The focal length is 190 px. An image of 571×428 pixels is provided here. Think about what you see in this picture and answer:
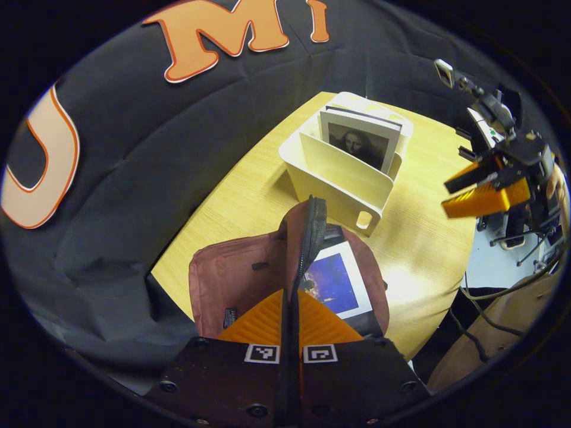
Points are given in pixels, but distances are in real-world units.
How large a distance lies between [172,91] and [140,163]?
0.18m

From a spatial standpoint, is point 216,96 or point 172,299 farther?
point 172,299

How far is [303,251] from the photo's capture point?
14.4 centimetres

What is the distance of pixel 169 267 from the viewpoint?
49.1 centimetres

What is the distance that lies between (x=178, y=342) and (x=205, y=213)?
465 millimetres

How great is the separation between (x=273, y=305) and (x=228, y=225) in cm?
43.8

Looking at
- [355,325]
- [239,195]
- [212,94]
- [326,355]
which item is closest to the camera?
[326,355]

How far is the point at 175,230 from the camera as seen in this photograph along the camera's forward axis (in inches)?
20.68

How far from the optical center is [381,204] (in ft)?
1.38

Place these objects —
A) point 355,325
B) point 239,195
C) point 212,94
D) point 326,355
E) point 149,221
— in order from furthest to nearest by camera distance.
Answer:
1. point 239,195
2. point 149,221
3. point 212,94
4. point 355,325
5. point 326,355

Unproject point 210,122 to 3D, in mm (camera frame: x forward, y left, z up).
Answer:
(396, 184, 260)

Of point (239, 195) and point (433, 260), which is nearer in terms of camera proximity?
point (433, 260)

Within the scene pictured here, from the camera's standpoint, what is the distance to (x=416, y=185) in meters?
0.47

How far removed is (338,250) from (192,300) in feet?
1.08

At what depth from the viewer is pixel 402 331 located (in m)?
0.29

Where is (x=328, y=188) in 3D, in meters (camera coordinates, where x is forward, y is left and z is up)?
(0.354, -0.081, 0.056)

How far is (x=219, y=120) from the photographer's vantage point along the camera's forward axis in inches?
16.38

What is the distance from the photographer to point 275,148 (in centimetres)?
63.0

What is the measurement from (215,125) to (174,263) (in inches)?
18.32

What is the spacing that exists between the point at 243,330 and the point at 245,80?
546 mm

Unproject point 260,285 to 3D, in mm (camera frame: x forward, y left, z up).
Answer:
(346, 49, -158)

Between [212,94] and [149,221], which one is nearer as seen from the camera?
[212,94]

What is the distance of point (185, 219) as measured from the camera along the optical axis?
54.3 cm
